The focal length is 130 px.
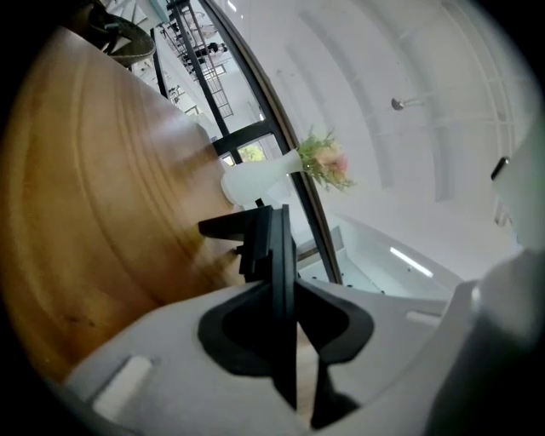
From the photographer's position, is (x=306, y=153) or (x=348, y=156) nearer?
(x=306, y=153)

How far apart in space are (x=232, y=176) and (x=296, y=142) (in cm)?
31.9

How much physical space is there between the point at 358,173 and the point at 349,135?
1.168 m

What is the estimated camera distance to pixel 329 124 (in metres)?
3.570

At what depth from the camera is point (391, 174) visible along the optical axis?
2.514 meters

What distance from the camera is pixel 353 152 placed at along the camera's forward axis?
3287 millimetres

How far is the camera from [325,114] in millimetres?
3440

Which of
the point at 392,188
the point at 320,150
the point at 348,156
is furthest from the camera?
the point at 348,156

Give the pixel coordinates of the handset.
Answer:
(278,255)

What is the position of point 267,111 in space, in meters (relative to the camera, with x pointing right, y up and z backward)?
(-0.033, 0.417, -0.416)

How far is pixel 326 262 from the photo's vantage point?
2.178 ft

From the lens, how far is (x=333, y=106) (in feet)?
9.907

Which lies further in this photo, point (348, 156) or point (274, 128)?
point (348, 156)

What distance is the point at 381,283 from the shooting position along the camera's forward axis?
307.0cm

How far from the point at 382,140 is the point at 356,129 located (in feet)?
2.789

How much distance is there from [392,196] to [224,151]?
3869 millimetres

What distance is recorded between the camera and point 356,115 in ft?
8.446

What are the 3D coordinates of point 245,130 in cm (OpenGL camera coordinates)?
(-12.0, 34.3, -44.2)
